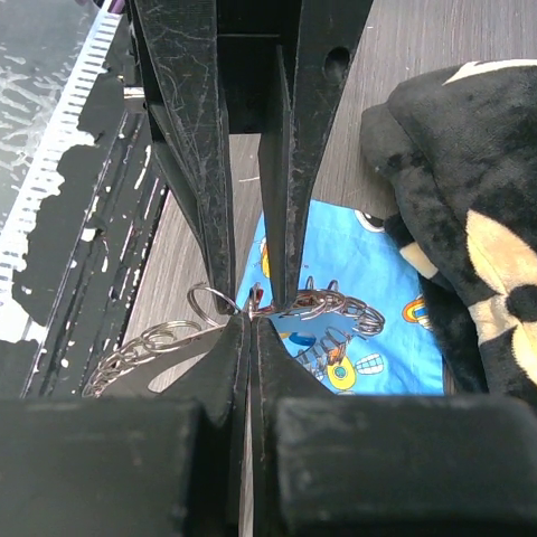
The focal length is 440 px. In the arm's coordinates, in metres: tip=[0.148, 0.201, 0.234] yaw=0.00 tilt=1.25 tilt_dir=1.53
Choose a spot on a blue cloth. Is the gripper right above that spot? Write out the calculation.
Blue cloth: pixel (350, 251)
Where the gripper would land: (218, 395)
Gap right in the picture ≈ 0.117 m
Gap up in the picture ≈ 0.130 m
Picture right, in the arm's axes = (cos(yaw), sin(yaw)) = (cos(0.00), sin(0.00)) = (1.000, 0.000)
Picture up, in the arm's axes = (-sin(yaw), cos(yaw)) = (0.000, 1.000)
Move = gap right · picture right + gap up · picture up = 0.117 · (1.000, 0.000) + 0.130 · (0.000, 1.000) = (0.117, 0.130) m
Goal = tip + move = (0.148, 0.201) + (0.117, 0.130) = (0.265, 0.331) m
Length of the move = √(0.117² + 0.130²) = 0.175 m
Lined up (within 0.02 m)? 0.175 ≥ 0.02, so no
